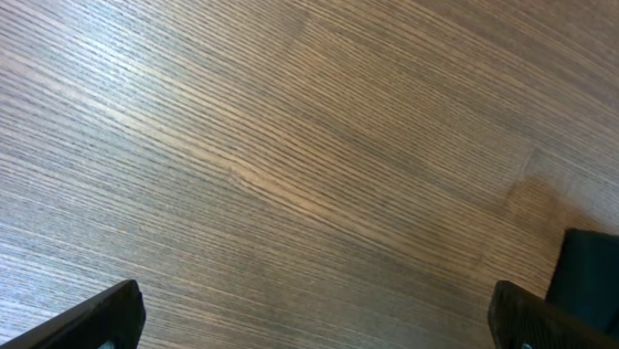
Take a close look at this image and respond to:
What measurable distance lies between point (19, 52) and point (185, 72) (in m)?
0.076

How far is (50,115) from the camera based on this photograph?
0.178 m

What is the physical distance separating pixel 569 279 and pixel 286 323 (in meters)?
0.194

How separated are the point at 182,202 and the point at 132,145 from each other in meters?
0.039

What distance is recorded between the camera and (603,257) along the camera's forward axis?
238mm

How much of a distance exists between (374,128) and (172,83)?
4.42 inches

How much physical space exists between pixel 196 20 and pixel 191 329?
16.6cm

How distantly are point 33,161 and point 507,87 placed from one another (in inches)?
10.54

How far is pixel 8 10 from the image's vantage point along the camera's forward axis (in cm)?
17.2

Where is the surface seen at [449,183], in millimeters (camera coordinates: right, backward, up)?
(87, -219, -6)

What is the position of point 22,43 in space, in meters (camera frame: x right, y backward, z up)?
(-0.137, -0.174, 0.063)

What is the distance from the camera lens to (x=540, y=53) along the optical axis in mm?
222

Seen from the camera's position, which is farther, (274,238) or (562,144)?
(562,144)

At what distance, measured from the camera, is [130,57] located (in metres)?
0.182

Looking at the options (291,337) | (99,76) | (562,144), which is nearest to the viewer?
(99,76)

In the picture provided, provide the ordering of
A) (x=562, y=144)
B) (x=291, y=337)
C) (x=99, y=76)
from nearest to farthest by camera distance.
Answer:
(x=99, y=76)
(x=291, y=337)
(x=562, y=144)

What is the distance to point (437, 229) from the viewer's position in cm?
22.0

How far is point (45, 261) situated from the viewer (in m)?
0.184

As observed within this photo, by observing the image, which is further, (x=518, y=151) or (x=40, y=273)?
(x=518, y=151)

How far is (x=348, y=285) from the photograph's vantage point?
21.3cm

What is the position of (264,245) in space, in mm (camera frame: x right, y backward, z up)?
(-25, -202, -40)

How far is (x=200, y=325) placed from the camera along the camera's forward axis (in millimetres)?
200

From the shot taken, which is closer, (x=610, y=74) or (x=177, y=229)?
(x=177, y=229)
